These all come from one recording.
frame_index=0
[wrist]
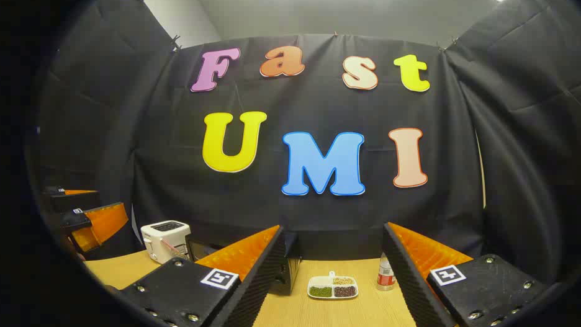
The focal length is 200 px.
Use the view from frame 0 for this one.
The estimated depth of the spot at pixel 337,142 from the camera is seventy-seven centimetres.
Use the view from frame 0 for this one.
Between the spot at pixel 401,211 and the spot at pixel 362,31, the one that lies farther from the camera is the spot at pixel 362,31.
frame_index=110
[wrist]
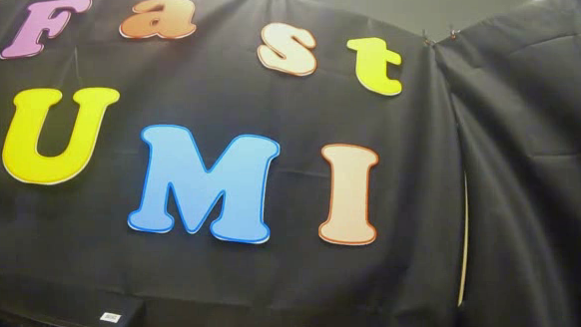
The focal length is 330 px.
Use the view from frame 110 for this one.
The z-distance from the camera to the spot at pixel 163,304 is fifty-nine centimetres.
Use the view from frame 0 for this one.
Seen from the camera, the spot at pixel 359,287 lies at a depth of fifty centimetres.
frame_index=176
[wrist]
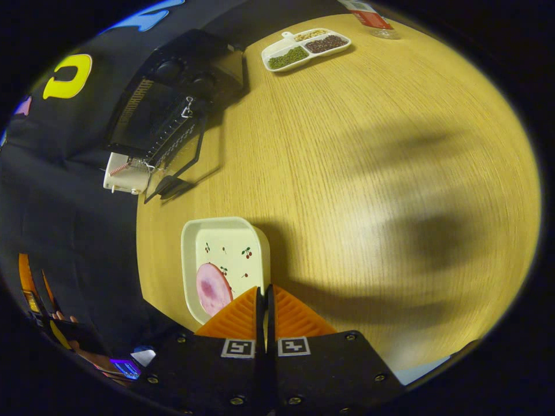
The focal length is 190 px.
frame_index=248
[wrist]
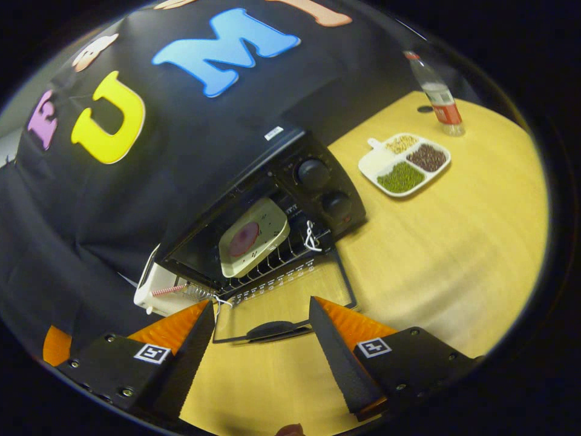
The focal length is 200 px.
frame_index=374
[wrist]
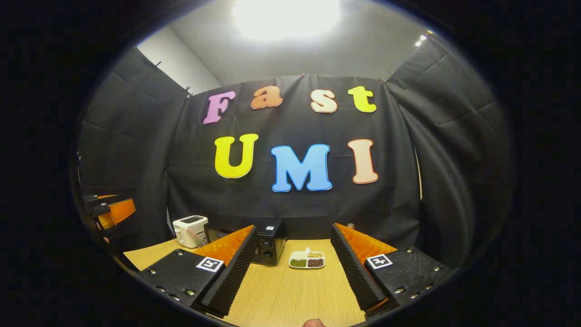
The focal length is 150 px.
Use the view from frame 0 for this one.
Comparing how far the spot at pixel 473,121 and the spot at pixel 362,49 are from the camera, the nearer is the spot at pixel 473,121.
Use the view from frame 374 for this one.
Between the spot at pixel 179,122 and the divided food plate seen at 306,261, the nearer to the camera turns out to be the divided food plate seen at 306,261.
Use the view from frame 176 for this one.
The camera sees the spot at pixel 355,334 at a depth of six centimetres.
